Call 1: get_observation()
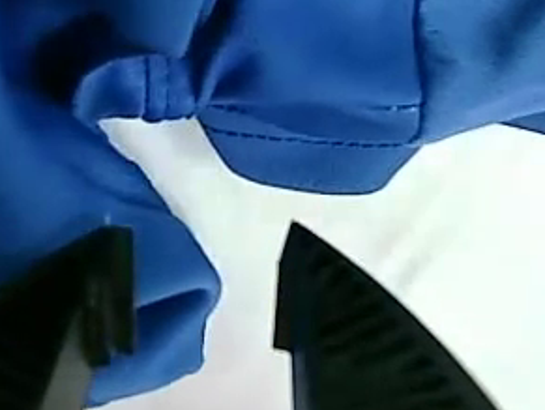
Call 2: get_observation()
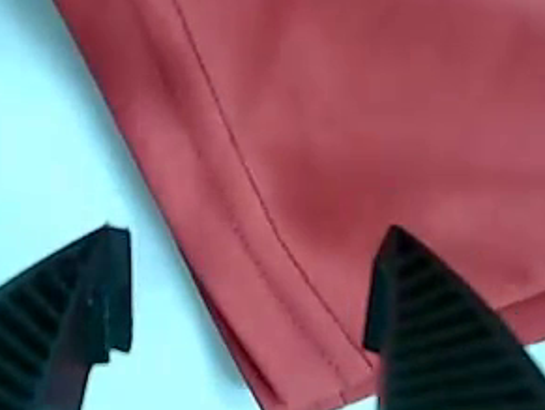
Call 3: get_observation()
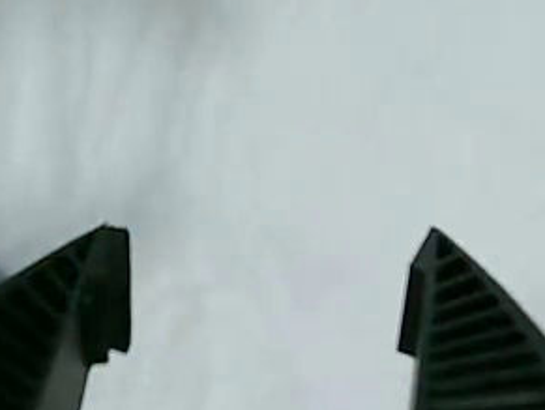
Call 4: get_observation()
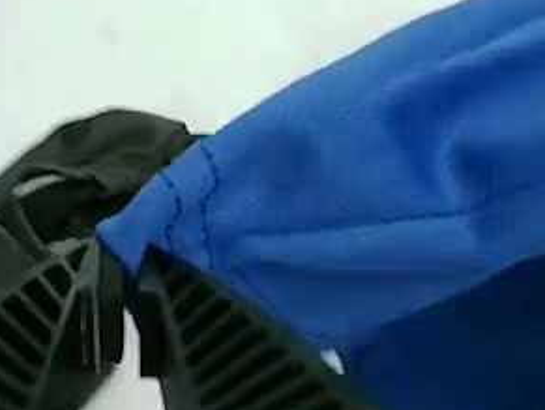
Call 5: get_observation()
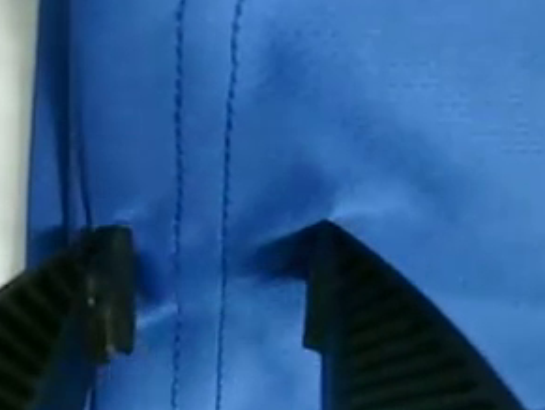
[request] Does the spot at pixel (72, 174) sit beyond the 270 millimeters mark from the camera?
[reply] no
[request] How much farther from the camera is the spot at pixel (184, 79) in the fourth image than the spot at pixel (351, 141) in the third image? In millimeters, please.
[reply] 289 millimeters
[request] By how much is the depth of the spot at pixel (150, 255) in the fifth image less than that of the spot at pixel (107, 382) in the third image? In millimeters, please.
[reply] 54 millimeters
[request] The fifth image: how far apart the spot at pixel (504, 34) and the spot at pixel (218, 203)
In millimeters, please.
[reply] 46 millimeters
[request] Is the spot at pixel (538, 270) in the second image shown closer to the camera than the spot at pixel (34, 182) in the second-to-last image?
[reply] yes
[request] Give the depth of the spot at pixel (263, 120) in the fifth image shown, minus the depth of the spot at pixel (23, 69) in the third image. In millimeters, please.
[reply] -36 millimeters
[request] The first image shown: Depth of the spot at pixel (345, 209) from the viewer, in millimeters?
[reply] 203 millimeters
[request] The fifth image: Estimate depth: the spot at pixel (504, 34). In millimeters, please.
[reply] 118 millimeters
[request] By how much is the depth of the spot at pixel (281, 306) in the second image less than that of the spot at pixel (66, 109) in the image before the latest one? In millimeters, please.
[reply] 295 millimeters
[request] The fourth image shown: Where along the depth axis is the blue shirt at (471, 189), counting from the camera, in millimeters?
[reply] 167 millimeters
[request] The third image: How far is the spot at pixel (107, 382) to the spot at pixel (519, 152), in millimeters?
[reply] 97 millimeters
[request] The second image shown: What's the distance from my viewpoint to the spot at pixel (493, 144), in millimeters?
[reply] 179 millimeters
